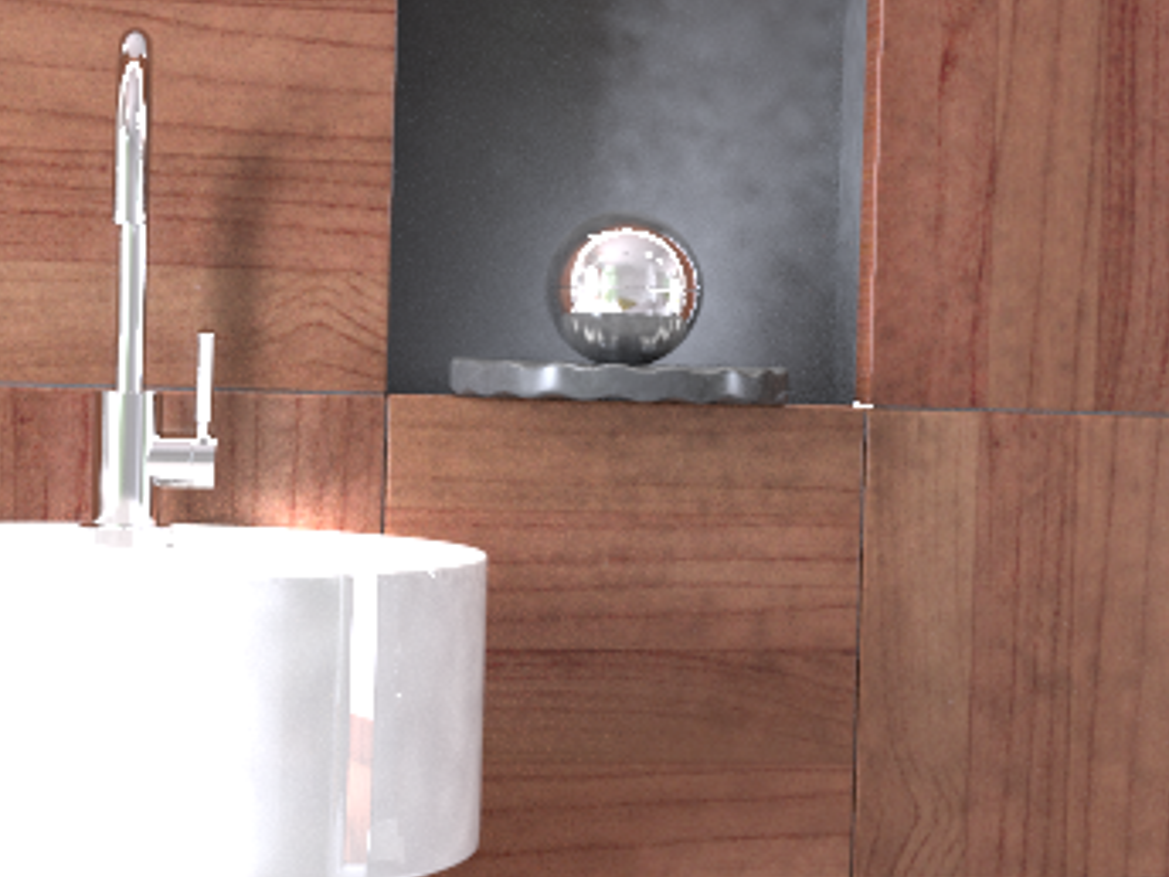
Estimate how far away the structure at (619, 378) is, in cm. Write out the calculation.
Endpoints: (448, 378), (790, 387)
Real size ~ 22.4 cm
Size in pixels = sqrt((790 - 448)**2 + (387 - 378)**2) = 342 px
Focal length ~ 3010 px
Depth = focal length * real size / size in pixels = 3010 * 22.4 / 342 = 197.1 cm
